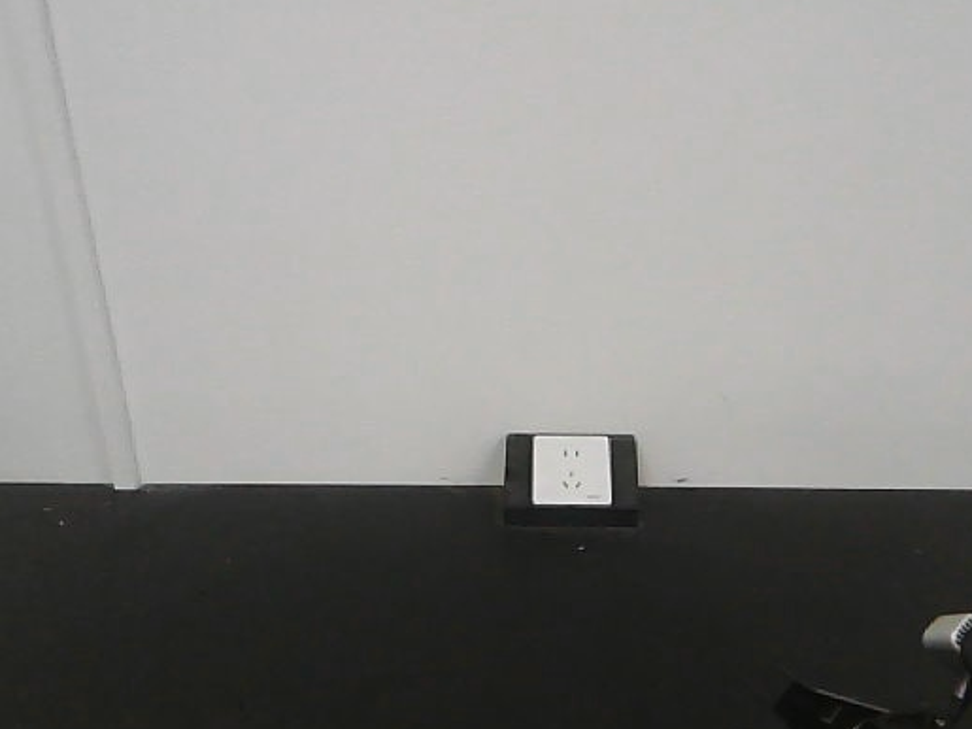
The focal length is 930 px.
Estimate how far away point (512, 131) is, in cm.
91.5
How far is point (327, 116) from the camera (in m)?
0.913
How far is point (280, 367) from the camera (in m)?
1.019
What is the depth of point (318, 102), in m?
0.911
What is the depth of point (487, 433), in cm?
105.7
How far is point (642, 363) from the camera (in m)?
1.014
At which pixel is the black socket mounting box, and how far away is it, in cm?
(625, 510), 99.2 cm
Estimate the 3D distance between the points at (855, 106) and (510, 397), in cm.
46.1
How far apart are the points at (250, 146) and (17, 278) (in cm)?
29.5
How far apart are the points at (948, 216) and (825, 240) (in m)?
0.126
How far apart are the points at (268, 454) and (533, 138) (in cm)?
46.3
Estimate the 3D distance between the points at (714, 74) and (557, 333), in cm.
30.0
